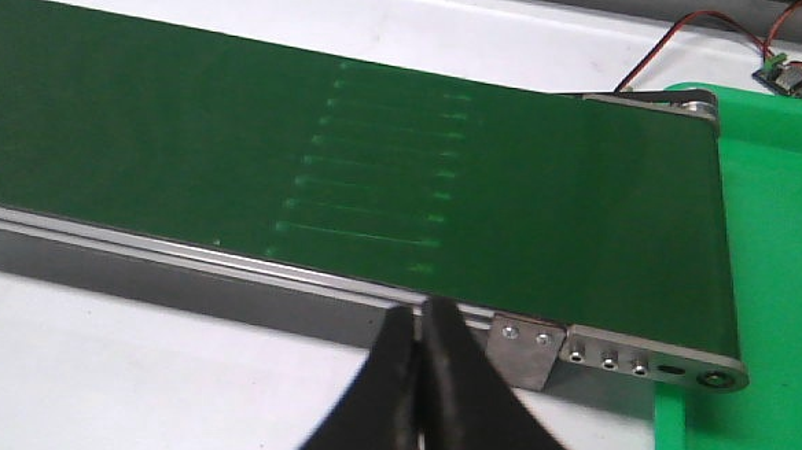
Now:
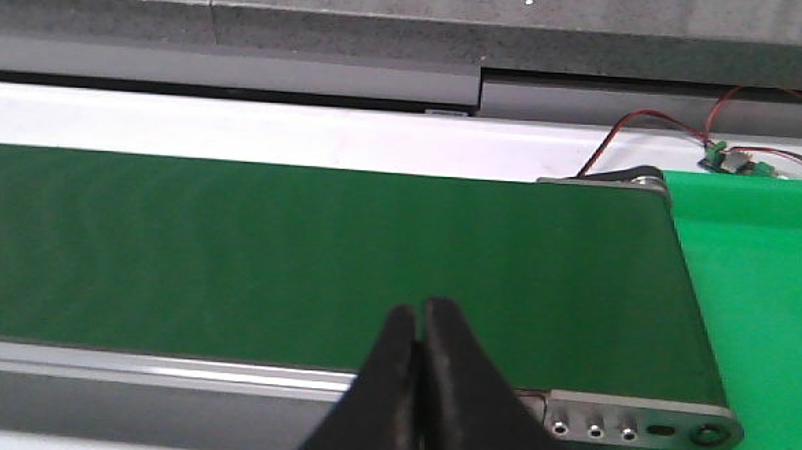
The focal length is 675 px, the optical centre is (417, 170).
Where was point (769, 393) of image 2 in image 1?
[778, 326]
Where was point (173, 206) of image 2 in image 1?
[215, 91]
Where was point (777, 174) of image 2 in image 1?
out of view
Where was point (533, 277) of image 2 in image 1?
[568, 205]
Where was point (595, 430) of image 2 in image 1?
[609, 363]
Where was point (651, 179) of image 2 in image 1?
[703, 105]
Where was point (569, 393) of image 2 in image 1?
[589, 329]
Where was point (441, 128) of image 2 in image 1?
[487, 8]
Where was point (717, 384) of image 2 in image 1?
[733, 333]
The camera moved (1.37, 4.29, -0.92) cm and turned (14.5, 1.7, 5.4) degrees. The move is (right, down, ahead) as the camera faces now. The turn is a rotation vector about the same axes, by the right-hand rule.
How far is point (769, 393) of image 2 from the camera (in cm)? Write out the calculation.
Same point in image 1: (778, 326)
Lens distortion: small
With the camera's turn undone = (778, 326) rotated by (-14.5, -1.7, -5.4) degrees = (806, 479)
Disparity in y = 479 - 393 = 86 px
Pixels from centre = 479 - 170 = 309 px
Depth = (focal length * move down - pixels from centre * move ahead) / disparity = (675 * 4.29 - 309 * (-0.92)) / 86 = (2895.75 - (-284.28)) / 86 = 3180.03 / 86 = 37.0 cm
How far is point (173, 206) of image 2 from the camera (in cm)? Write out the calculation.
Same point in image 1: (215, 91)
Lens distortion: small
With the camera's turn undone = (215, 91) rotated by (-14.5, -1.7, -5.4) degrees = (193, 283)
Disparity in y = 283 - 206 = 77 px
Pixels from centre = 283 - 170 = 113 px
Depth = (focal length * move down - pixels from centre * move ahead) / disparity = (675 * 4.29 - 113 * (-0.92)) / 77 = (2895.75 - (-103.96)) / 77 = 2999.71 / 77 = 39.0 cm
